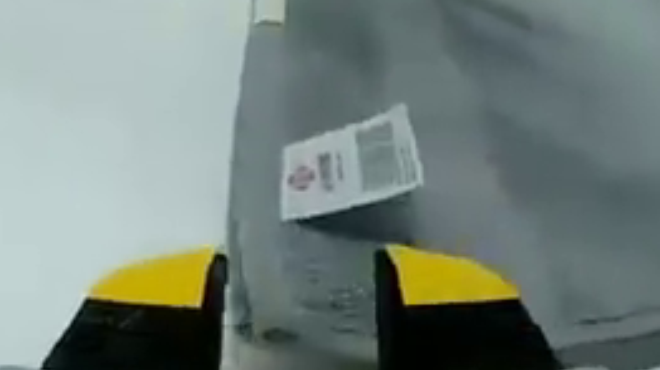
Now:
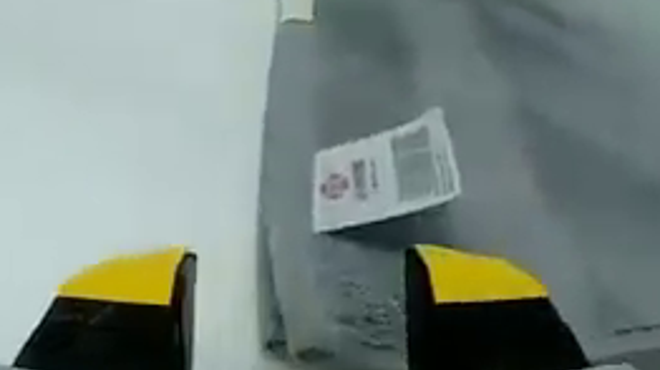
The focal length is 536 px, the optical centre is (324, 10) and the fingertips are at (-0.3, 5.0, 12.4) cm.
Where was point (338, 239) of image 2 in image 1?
[305, 228]
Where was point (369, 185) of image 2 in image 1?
[334, 176]
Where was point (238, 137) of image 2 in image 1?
[210, 132]
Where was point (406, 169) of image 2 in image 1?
[370, 161]
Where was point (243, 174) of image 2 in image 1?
[214, 167]
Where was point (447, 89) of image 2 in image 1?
[412, 89]
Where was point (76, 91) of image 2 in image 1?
[55, 89]
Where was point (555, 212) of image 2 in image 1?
[520, 209]
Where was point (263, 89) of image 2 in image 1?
[235, 87]
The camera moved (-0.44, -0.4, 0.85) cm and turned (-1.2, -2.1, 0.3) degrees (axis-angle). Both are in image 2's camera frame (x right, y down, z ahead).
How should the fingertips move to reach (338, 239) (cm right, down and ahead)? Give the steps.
Match in image 1: (305, 228)
Lens distortion: noticeable, but triangulation still works here
Corrected for the turn = (305, 228) rotated by (1.2, 2.1, -0.3) degrees = (326, 215)
Parallax in y = 215 - 239 = -24 px
Pixels from centre = 215 - 10 = 205 px
Depth = (focal length · move down - pixels from centre · move ahead) / parallax = (536 · (-0.4) - 205 · 0.85) / (-24) = (-214.4 - 174.25) / (-24) = -388.65 / (-24) = 16.2 cm
Right of the camera ≈ 0.5 cm
Down from the camera ≈ 7.4 cm
Offset = (right, down, depth) - fingertips = (0.5, 7.4, 16.2) - (-0.3, 5.0, 12.4) = (0.8, 2.4, 3.8) cm
Between the fingers? no
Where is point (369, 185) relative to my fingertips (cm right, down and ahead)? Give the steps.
Match in image 1: (334, 176)
Lens distortion: small
Corrected for the turn = (334, 176) rotated by (1.2, 2.1, -0.3) degrees = (354, 164)
Parallax in y = 164 - 185 = -21 px
Pixels from centre = 164 - 10 = 154 px
Depth = (focal length · move down - pixels from centre · move ahead) / parallax = (536 · (-0.4) - 154 · 0.85) / (-21) = (-214.4 - 130.9) / (-21) = -345.3 / (-21) = 16.4 cm
Right of the camera = (x - centre x) · depth / focal length = (369 - 324) · 16.4 / 536 = 1.4 cm
Down from the camera = (y - centre y) · depth / focal length = (185 - 10) · 16.4 / 536 = 5.4 cm
Offset = (right, down, depth) - fingertips = (1.4, 5.4, 16.4) - (-0.3, 5.0, 12.4) = (1.7, 0.4, 4.0) cm
Between the fingers? no
